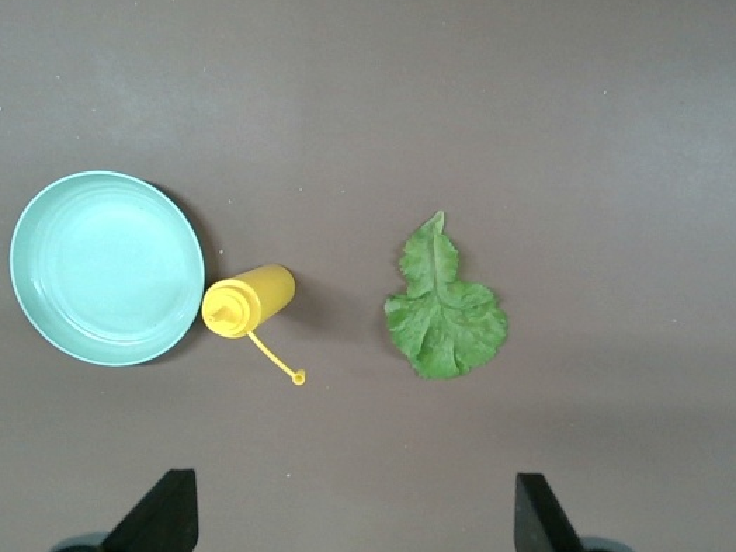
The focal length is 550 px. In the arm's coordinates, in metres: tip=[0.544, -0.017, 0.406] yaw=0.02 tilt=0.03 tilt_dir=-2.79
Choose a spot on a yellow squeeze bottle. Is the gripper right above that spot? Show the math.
Yellow squeeze bottle: pixel (239, 302)
Spot straight below the gripper: (393, 296)
Offset right in the image ~ -0.115 m
Offset up in the image ~ 0.017 m
Image right, in the arm's axes = (cos(yaw), sin(yaw)) = (cos(0.02), sin(0.02)) = (1.000, 0.020)
Image up, in the arm's axes = (-sin(yaw), cos(yaw)) = (-0.020, 1.000)
Move = offset right * image right + offset up * image up = -0.115 * (1.000, 0.020) + 0.017 * (-0.020, 1.000) = (-0.115, 0.015) m
Goal = tip + move = (0.544, -0.017) + (-0.115, 0.015) = (0.429, -0.002) m
Length of the move = sqrt((-0.115)**2 + 0.015**2) = 0.116 m
Lined up (within 0.02 m)? 0.116 >= 0.02, so no
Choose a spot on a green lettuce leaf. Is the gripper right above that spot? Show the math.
Green lettuce leaf: pixel (447, 326)
Spot straight below the gripper: (393, 296)
Offset right in the image ~ 0.055 m
Offset up in the image ~ -0.030 m
Image right, in the arm's axes = (cos(yaw), sin(yaw)) = (cos(0.02), sin(0.02)) = (1.000, 0.020)
Image up, in the arm's axes = (-sin(yaw), cos(yaw)) = (-0.020, 1.000)
Move = offset right * image right + offset up * image up = 0.055 * (1.000, 0.020) + (-0.030) * (-0.020, 1.000) = (0.056, -0.029) m
Goal = tip + move = (0.544, -0.017) + (0.056, -0.029) = (0.600, -0.046) m
Length of the move = sqrt(0.056**2 + (-0.029)**2) = 0.063 m
Lined up (within 0.02 m)? 0.063 >= 0.02, so no
